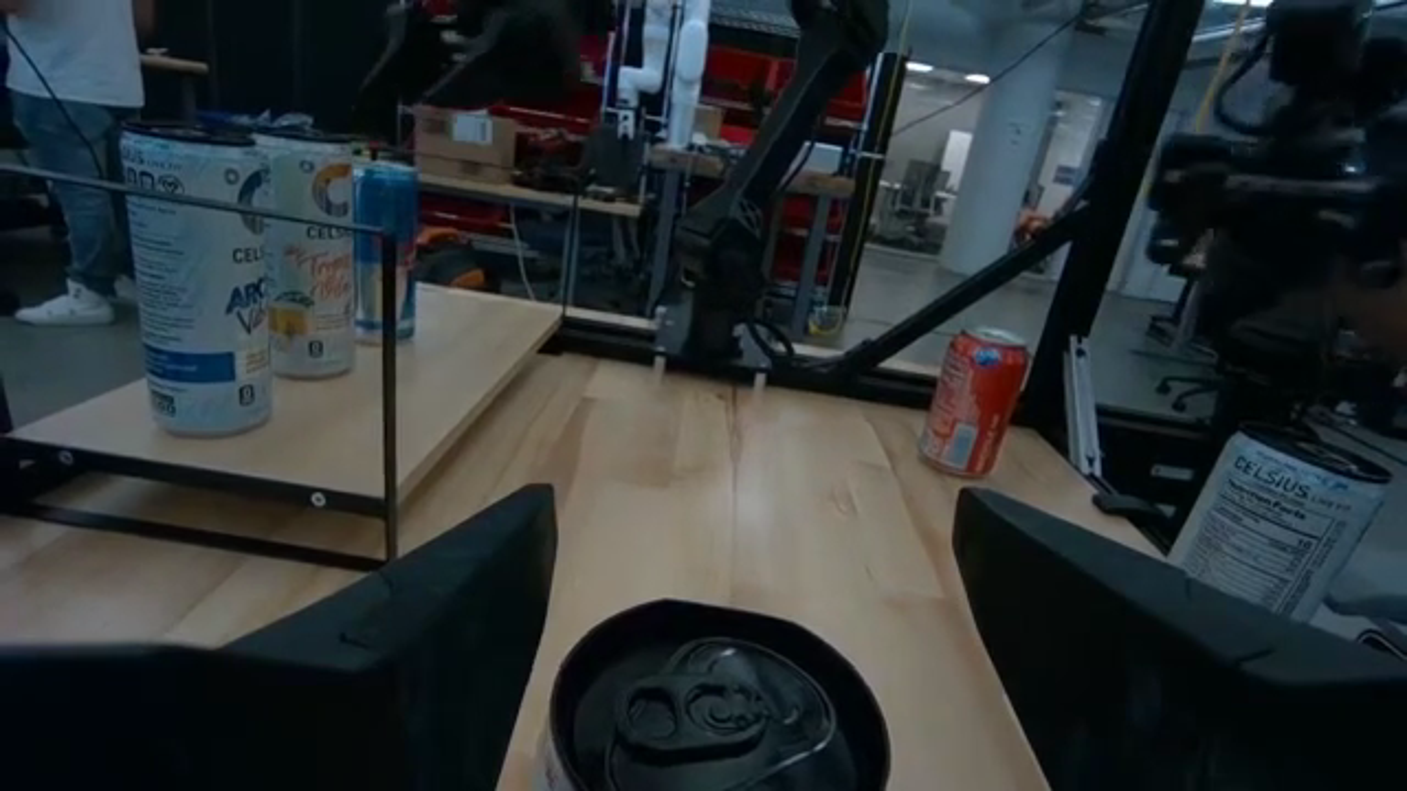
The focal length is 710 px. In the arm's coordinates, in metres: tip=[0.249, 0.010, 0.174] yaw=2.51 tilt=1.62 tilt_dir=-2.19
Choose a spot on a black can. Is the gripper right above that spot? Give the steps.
Black can: at (711, 702)
Spot straight below the gripper: (737, 690)
Gap right in the image ≈ -0.004 m
Gap up in the image ≈ -0.003 m
Image right, in the arm's axes = (cos(yaw), sin(yaw)) = (cos(2.51), sin(2.51)) = (-0.807, 0.590)
Image up, in the arm's axes = (-sin(yaw), cos(yaw)) = (-0.590, -0.807)
Move = gap right × image right + gap up × image up = -0.004 × (-0.807, 0.590) + (-0.003) × (-0.590, -0.807) = (0.005, 0.000) m
Target = tip + move = (0.249, 0.010) + (0.005, 0.000) = (0.254, 0.010) m
Distance to move = √(0.005² + 0.000²) = 0.005 m
Lined up (within 0.02 m)? 0.005 < 0.02, so yes
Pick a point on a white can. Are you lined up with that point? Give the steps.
White can: at (1287, 506)
Spot straight below the gripper: (737, 690)
Gap right in the image ≈ 0.240 m
Gap up in the image ≈ 0.170 m
Image right, in the arm's axes = (cos(yaw), sin(yaw)) = (cos(2.51), sin(2.51)) = (-0.807, 0.590)
Image up, in the arm's axes = (-sin(yaw), cos(yaw)) = (-0.590, -0.807)
Move = gap right × image right + gap up × image up = 0.240 × (-0.807, 0.590) + 0.170 × (-0.590, -0.807) = (-0.294, 0.004) m
Target = tip + move = (0.249, 0.010) + (-0.294, 0.004) = (-0.045, 0.014) m
Distance to move = √((-0.294)² + 0.004²) = 0.294 m
Lined up (within 0.02 m)? 0.294 ≥ 0.02, so no
